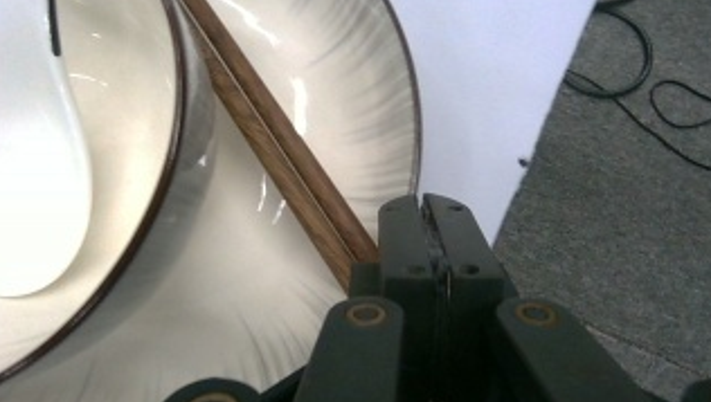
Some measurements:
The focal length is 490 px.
| sensor-to-point at <604, 30> distance (metres) | 0.858 |
| sensor-to-point at <257, 178> distance (metres) | 0.157 |
| sensor-to-point at <372, 39> distance (metres) | 0.150 |
| sensor-to-point at <680, 149> distance (metres) | 0.819 |
| sensor-to-point at <7, 185> distance (metres) | 0.133 |
| sensor-to-point at <271, 337> distance (metres) | 0.144 |
| the point at <241, 167> z distance from camera (metres) | 0.157 |
| direct distance the point at <372, 39>–the point at <7, 185> (metres) | 0.108 |
